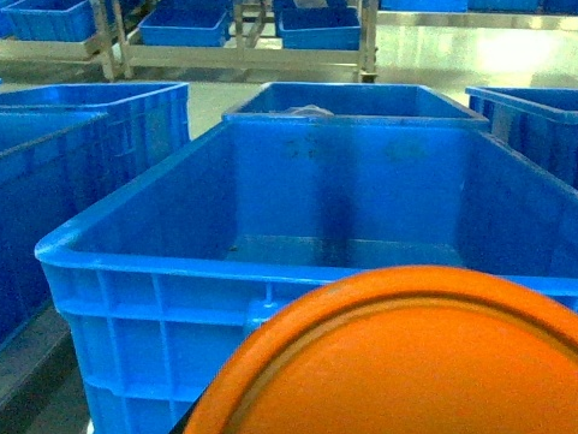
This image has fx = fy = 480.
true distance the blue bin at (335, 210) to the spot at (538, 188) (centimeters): 29.2
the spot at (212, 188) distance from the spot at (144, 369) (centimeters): 30.1
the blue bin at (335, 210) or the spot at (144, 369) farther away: blue bin at (335, 210)
